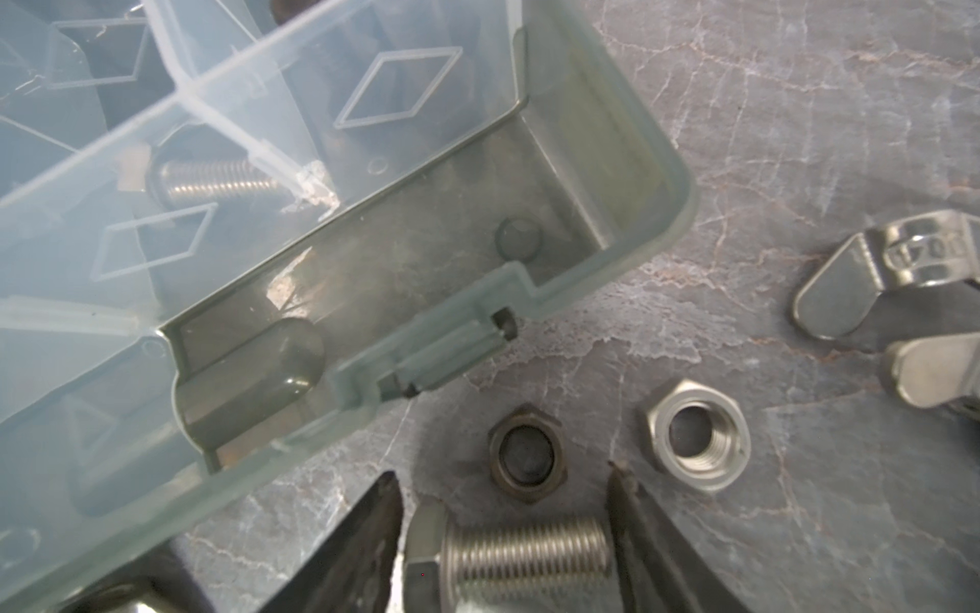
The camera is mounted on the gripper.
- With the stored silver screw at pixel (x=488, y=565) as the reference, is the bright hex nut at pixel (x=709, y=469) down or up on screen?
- up
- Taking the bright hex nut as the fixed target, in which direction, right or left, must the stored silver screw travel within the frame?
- right
